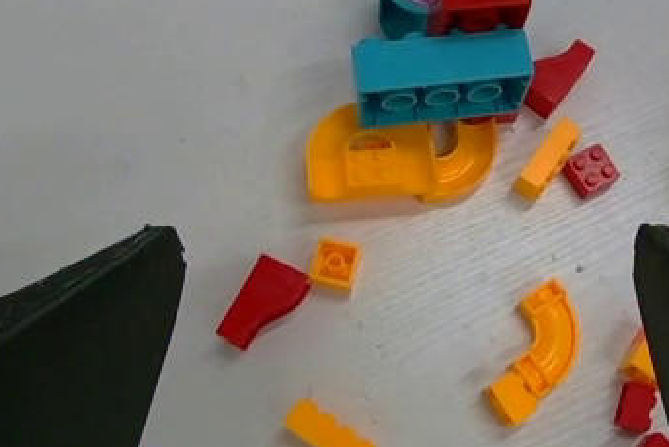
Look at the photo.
Which direction on screen, down or up, brings the small red plastic brick located at (274, 289) to the small red block located at (590, 168)?
Answer: Up.
With respect to the small red plastic brick located at (274, 289), is the small red block located at (590, 168) on the right or the left as seen in the photo?
Answer: Right.
